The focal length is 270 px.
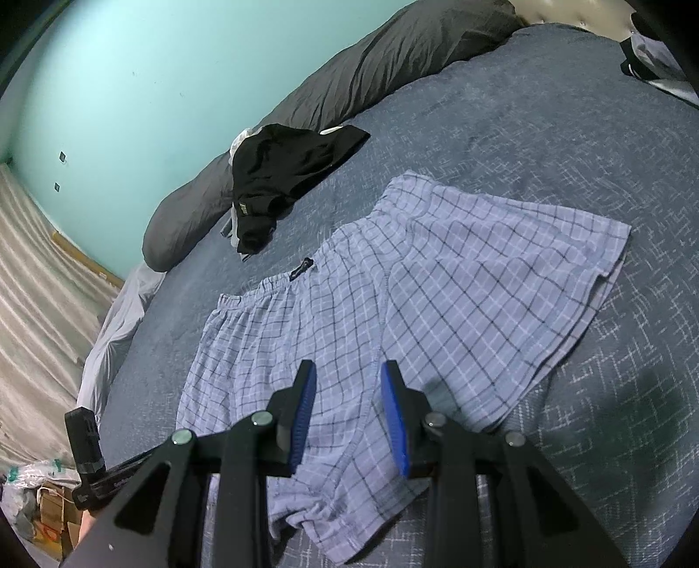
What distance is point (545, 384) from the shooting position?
0.315 ft

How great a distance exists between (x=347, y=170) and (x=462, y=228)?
0.30 m

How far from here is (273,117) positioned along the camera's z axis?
74.7 centimetres

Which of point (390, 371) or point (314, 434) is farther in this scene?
point (314, 434)

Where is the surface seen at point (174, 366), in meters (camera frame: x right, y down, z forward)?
(-0.296, 0.115, 0.375)

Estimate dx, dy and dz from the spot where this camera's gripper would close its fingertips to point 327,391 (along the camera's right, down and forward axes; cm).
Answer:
(-1.5, 2.5, 4.3)

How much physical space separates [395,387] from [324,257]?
177mm

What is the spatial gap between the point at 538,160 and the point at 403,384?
0.736 feet

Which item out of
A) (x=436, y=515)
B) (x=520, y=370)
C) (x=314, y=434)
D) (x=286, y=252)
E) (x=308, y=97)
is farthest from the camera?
(x=308, y=97)

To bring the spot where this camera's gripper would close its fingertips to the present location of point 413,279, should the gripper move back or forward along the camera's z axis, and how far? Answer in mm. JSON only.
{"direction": "forward", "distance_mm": 49}

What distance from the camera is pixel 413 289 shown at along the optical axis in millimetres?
173

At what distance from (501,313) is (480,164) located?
0.17 metres

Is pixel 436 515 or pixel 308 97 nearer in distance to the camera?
pixel 436 515

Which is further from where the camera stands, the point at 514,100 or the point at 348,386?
the point at 514,100

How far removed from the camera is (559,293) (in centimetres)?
10.9

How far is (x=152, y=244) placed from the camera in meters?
0.95

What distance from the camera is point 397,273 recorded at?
188mm

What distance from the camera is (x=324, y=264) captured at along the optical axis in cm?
24.7

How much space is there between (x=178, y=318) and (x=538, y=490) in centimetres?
65.5

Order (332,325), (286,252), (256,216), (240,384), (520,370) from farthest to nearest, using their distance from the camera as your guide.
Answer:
(256,216)
(286,252)
(240,384)
(332,325)
(520,370)

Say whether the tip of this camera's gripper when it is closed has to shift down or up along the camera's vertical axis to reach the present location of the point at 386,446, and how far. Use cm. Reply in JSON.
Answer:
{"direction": "down", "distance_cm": 4.3}

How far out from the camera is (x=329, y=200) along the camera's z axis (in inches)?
14.67

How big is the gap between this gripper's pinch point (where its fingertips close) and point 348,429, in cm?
4.6

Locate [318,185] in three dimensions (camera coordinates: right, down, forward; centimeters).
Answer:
(-5.2, -19.9, 43.8)

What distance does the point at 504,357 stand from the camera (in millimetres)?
116

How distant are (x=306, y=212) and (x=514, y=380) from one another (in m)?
0.37

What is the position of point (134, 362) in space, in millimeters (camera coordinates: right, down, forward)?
(-700, 209, 650)
